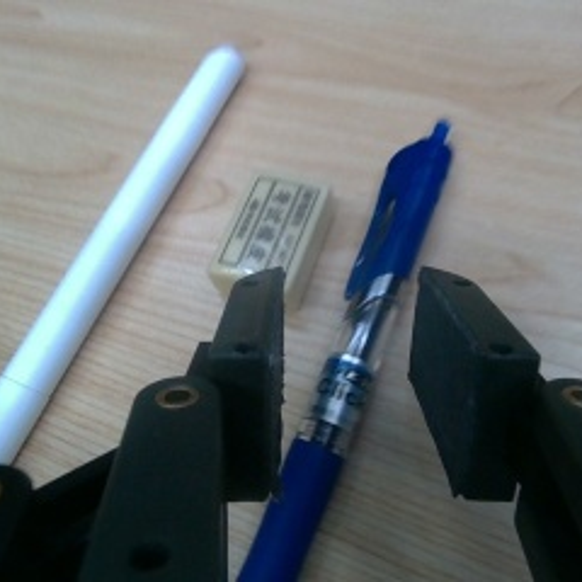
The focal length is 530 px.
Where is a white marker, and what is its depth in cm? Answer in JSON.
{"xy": [13, 403], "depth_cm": 12.3}
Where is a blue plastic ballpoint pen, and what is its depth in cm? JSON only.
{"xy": [418, 166], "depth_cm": 13.9}
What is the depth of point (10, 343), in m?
0.143
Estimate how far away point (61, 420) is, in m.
0.130
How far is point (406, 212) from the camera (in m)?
0.133
